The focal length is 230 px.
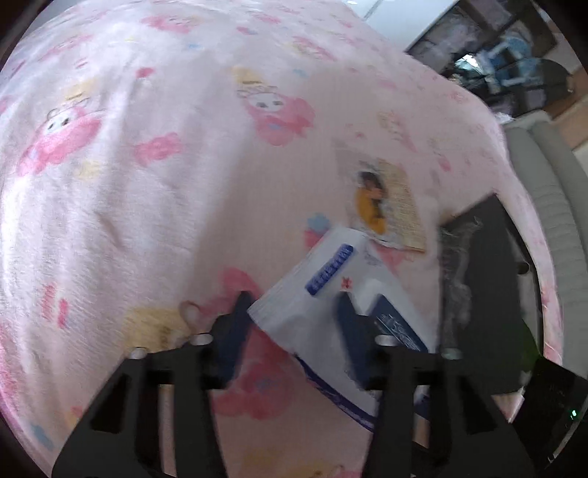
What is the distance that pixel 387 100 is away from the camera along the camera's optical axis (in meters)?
0.306

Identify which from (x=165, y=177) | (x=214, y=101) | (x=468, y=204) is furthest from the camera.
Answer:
(x=468, y=204)

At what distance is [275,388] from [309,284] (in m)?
0.064

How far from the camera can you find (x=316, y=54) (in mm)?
266

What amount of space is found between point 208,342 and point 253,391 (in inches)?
2.01

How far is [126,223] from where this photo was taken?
9.5 centimetres

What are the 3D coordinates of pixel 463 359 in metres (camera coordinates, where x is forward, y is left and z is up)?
(0.155, -0.173, -0.121)

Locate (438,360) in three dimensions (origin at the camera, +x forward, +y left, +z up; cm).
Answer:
(6.4, -5.5, -4.6)

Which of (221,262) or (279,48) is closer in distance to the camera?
(221,262)

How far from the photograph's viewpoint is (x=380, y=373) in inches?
2.56

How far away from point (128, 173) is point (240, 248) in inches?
3.23

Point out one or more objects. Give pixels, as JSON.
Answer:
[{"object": "grey sofa", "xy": [551, 191]}]

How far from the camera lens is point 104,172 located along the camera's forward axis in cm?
9.3

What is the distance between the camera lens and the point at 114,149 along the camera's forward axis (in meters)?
0.099

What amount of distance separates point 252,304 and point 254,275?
1.8 cm

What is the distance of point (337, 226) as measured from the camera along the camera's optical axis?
0.162 m

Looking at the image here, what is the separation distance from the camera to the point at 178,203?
0.370 feet
